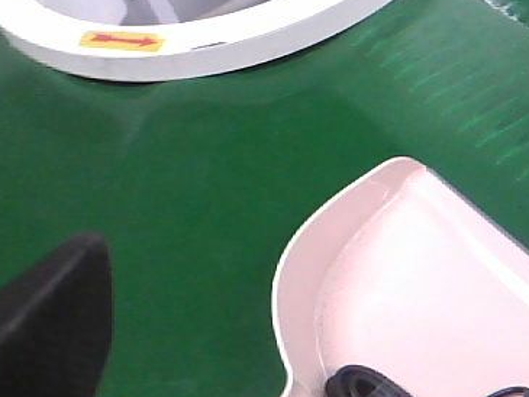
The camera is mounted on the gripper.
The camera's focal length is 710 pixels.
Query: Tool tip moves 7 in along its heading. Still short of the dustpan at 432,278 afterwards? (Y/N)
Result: Y
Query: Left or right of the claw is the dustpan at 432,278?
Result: Right, as far as I can tell.
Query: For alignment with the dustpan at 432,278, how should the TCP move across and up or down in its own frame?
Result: It's 2.5 in right and 7.9 in down.
